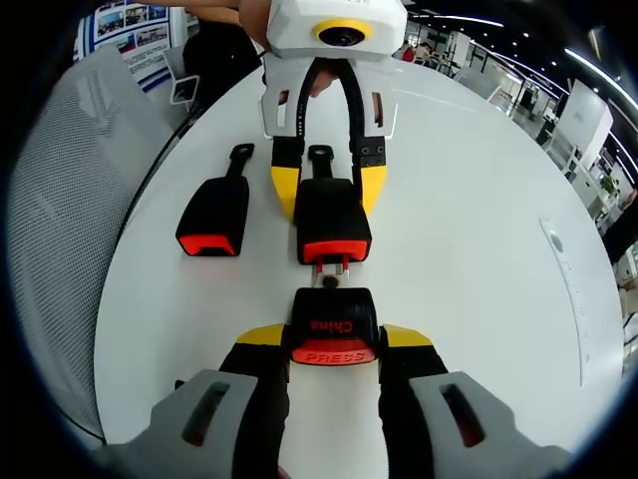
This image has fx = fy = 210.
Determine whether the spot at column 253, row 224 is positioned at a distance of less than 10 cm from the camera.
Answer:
no
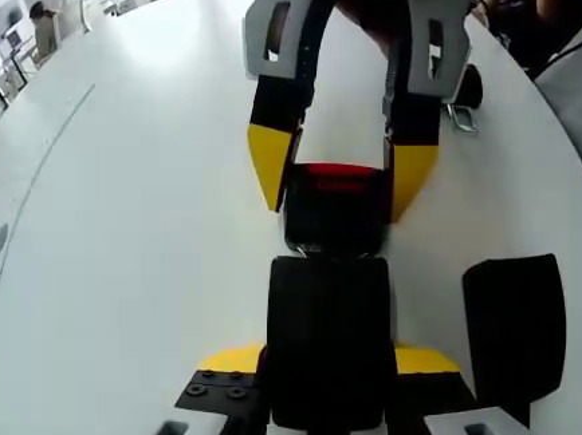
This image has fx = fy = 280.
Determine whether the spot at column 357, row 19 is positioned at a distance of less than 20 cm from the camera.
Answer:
yes
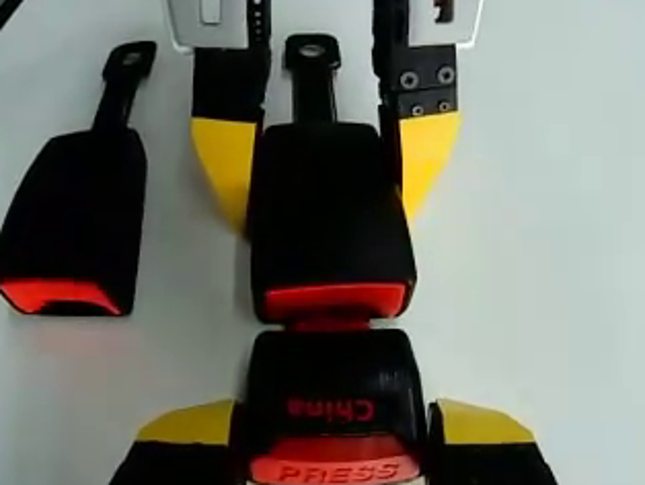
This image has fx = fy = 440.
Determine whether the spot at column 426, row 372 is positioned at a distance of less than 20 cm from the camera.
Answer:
yes
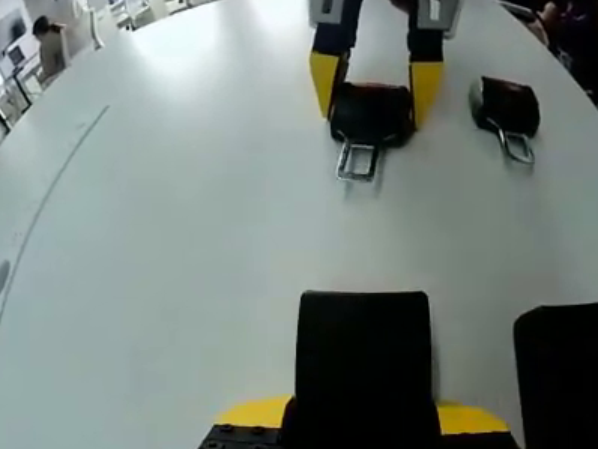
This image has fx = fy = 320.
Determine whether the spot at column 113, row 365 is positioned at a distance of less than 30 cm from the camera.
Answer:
yes
